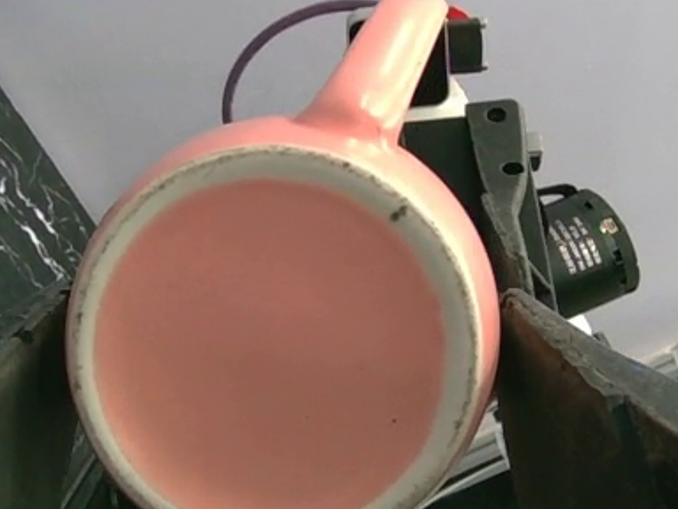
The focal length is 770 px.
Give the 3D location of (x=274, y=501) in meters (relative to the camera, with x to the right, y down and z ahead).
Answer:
(-0.010, 0.036, 0.113)

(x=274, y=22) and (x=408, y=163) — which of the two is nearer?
(x=408, y=163)

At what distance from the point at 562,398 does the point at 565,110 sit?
0.682 meters

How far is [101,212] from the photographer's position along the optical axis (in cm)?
80.1

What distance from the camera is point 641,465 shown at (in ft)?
0.269

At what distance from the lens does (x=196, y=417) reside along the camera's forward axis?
0.368ft

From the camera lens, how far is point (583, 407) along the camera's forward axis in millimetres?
98

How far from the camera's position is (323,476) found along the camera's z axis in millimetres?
113

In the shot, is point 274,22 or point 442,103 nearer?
point 442,103

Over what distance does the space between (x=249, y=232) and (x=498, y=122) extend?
0.207m

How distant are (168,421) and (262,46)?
0.675 meters

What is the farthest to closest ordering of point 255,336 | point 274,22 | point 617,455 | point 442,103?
1. point 274,22
2. point 442,103
3. point 255,336
4. point 617,455

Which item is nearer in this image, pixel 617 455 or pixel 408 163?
pixel 617 455

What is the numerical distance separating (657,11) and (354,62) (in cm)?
67.7

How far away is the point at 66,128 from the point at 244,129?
732 millimetres

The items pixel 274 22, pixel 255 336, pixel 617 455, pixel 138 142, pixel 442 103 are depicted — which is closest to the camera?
pixel 617 455

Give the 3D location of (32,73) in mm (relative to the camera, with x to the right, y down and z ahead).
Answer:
(-316, -187, 762)

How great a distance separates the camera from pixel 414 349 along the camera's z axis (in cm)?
11.0

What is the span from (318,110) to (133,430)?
0.055 m

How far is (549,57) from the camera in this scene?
0.725 metres

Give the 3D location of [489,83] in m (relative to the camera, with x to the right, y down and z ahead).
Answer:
(0.145, -0.165, 0.737)

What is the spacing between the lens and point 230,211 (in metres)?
0.107

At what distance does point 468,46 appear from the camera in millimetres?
332
